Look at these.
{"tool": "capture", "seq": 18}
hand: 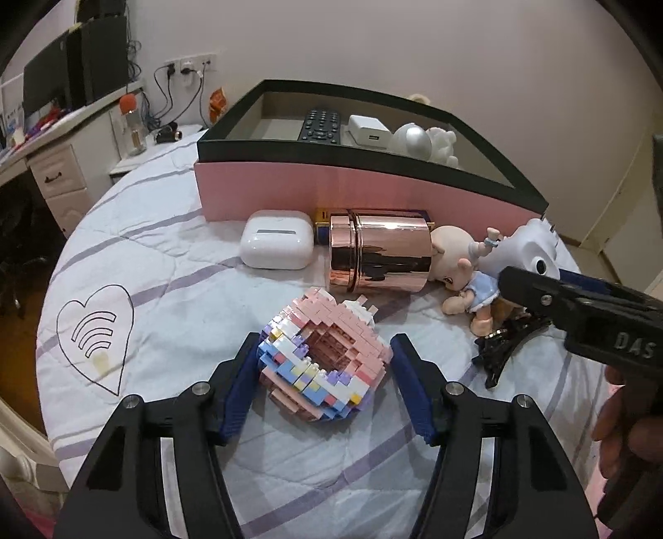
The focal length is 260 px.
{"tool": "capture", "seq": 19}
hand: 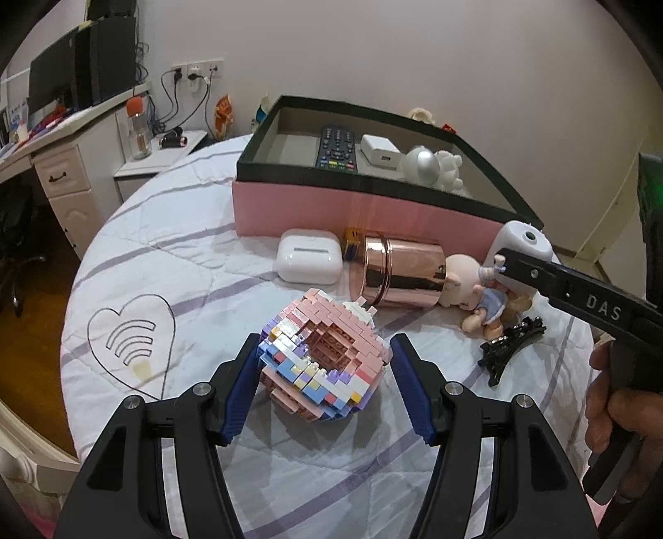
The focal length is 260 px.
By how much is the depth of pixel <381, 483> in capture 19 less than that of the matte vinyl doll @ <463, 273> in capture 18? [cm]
4.6
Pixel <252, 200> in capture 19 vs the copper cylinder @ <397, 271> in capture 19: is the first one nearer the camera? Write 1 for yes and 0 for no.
0
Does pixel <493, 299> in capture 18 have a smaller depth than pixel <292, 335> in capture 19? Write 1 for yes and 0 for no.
0
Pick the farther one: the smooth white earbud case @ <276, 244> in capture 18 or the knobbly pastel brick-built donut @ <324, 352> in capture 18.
smooth white earbud case
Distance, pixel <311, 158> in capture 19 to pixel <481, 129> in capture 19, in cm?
127.4
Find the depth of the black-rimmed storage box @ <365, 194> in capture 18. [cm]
15.6
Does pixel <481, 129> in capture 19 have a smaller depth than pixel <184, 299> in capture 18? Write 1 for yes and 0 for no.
0
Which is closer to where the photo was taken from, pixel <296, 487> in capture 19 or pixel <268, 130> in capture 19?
pixel <296, 487> in capture 19
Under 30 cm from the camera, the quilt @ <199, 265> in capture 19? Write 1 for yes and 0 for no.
1
